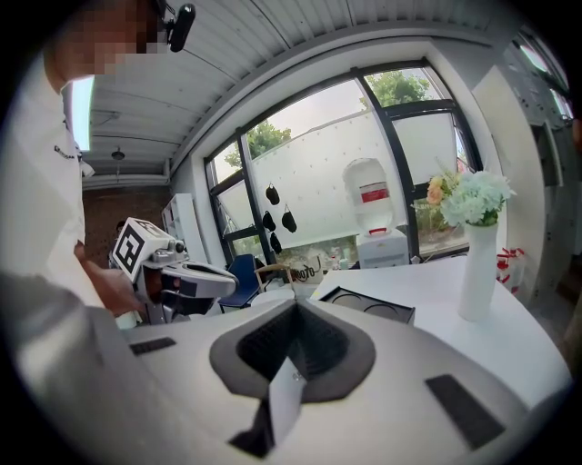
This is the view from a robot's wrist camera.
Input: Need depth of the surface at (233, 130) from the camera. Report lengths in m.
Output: 1.71 m
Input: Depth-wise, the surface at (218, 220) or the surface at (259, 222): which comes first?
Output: the surface at (259, 222)
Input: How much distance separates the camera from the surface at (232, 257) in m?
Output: 2.31 m
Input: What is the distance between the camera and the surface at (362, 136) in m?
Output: 1.17 m
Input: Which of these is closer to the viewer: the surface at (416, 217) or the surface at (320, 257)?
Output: the surface at (416, 217)
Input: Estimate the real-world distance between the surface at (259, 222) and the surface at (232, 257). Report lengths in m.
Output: 1.01 m
